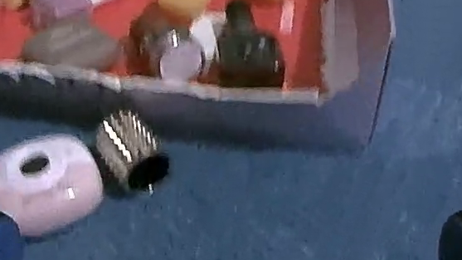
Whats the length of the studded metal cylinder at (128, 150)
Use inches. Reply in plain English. Physically, the studded metal cylinder at (128, 150) is about 1.5 inches in length.
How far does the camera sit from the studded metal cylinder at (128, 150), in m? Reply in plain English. In camera coordinates, the studded metal cylinder at (128, 150) has a depth of 0.210 meters.
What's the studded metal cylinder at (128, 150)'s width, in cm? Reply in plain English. Measured across, the studded metal cylinder at (128, 150) comes to 2.6 centimeters.
